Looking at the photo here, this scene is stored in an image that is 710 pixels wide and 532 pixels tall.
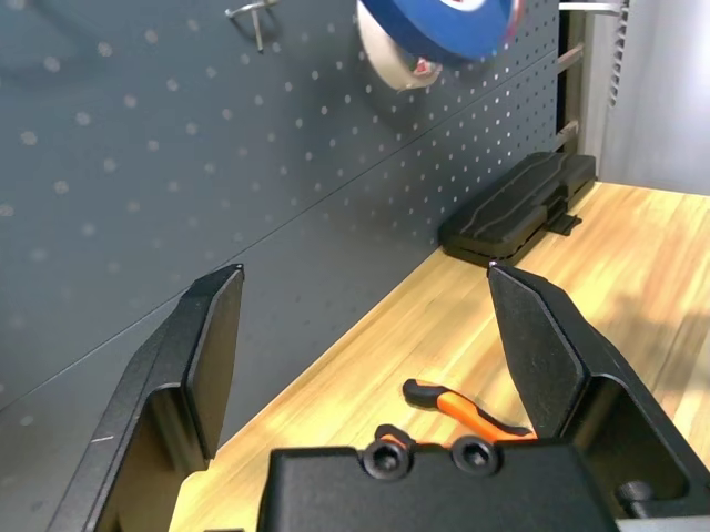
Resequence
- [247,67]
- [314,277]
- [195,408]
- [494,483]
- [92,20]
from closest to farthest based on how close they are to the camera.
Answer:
[494,483]
[195,408]
[92,20]
[247,67]
[314,277]

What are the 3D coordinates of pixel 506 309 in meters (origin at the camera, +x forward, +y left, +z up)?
(0.119, -0.042, -0.011)

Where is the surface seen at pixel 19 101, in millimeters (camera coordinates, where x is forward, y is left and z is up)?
(191, 147, 74)

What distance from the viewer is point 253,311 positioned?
314 mm

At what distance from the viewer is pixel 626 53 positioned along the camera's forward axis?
0.66 meters

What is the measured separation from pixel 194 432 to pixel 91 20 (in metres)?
0.21

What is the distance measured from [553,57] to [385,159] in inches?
13.20

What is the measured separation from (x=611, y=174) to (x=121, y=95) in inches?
31.46

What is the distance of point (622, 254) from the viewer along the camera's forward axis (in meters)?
0.42

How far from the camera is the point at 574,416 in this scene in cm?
8.7

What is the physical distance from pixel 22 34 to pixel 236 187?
0.12m

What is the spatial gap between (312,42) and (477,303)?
257mm

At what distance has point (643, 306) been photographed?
36.2cm

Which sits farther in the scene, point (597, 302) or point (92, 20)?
point (597, 302)

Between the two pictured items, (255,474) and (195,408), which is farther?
(255,474)

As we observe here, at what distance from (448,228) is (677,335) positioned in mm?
216

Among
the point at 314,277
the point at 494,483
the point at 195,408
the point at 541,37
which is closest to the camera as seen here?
the point at 494,483

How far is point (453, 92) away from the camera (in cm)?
41.6

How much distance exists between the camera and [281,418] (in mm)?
332

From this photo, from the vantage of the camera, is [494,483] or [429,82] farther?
[429,82]

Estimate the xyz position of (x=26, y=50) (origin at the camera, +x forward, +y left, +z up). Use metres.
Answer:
(0.188, 0.142, 0.095)

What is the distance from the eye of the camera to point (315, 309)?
0.36m

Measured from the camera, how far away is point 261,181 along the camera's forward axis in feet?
0.95
